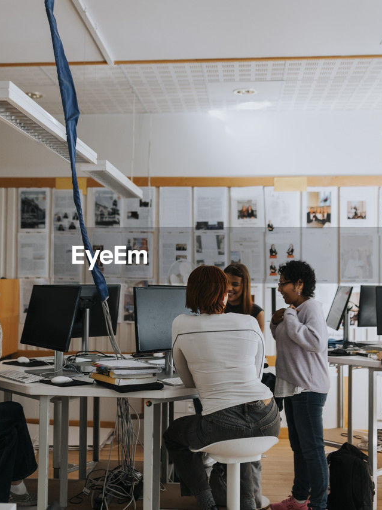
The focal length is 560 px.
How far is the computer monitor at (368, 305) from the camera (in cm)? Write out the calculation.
Edge pixels: (366, 285), (366, 327)
Physical size ≈ 34.0 cm
Size in pixels = 327 - 285 = 42 px
Depth = focal length · physical size / size in pixels = 560 · 34.0 / 42 = 453.3 cm
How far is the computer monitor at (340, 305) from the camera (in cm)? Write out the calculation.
Edge pixels: (346, 285), (331, 327)
Physical size ≈ 37.0 cm
Size in pixels = √((346 - 331)² + (327 - 285)²) = 45 px
Depth = focal length · physical size / size in pixels = 560 · 37.0 / 45 = 460.4 cm
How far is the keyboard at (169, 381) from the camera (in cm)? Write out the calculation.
Edge pixels: (159, 381), (181, 379)
Physical size ≈ 11.7 cm
Size in pixels = √((181 - 159)² + (381 - 379)²) = 22 px
Depth = focal length · physical size / size in pixels = 560 · 11.7 / 22 = 297.8 cm
